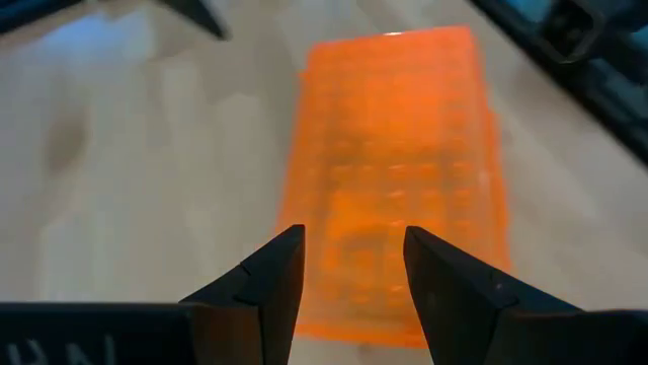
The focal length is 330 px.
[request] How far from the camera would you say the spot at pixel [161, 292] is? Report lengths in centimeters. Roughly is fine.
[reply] 25
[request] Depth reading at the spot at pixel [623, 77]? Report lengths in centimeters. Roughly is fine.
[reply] 24
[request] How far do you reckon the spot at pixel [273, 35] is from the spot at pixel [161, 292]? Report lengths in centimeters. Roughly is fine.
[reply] 28
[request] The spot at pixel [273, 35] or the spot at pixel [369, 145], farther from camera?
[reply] spot at pixel [273, 35]
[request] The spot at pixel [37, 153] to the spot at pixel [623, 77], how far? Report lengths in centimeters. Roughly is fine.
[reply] 55
